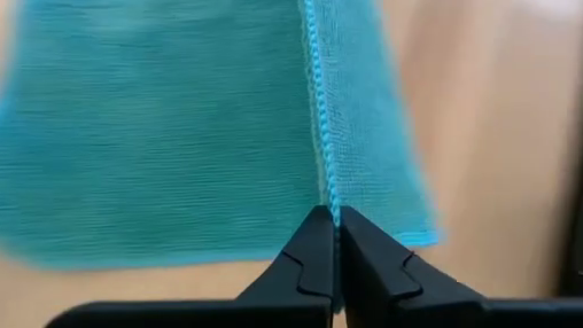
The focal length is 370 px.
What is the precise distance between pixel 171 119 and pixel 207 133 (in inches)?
0.78

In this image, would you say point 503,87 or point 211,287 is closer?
point 211,287

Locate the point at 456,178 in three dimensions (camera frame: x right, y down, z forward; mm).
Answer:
(80, 7, 178)

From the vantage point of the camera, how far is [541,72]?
199mm

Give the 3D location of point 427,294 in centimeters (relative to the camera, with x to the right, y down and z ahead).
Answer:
(2.1, 2.0, 5.8)

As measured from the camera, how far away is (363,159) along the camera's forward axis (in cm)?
17.9

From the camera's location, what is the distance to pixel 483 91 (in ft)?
0.64

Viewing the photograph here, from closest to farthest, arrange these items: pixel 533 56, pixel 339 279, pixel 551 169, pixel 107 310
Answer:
pixel 107 310 < pixel 339 279 < pixel 551 169 < pixel 533 56

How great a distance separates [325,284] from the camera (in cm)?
6.2

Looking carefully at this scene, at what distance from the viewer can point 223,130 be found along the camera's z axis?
7.33 inches

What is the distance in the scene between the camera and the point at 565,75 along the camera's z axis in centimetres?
19.9

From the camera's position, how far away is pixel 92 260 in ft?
0.52

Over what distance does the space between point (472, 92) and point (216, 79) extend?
0.14 metres

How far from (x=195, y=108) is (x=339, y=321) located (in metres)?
0.12

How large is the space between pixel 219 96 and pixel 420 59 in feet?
0.36

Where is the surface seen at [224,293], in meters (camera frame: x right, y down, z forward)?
(-0.029, 0.056, 0.161)

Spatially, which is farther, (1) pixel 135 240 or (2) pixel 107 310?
(1) pixel 135 240

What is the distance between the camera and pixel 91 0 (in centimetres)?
20.8

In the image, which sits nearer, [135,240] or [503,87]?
[135,240]

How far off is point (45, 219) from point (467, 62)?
225 mm

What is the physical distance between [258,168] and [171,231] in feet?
0.16

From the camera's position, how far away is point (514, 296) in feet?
0.53

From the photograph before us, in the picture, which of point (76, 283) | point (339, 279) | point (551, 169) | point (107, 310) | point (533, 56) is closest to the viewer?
point (107, 310)
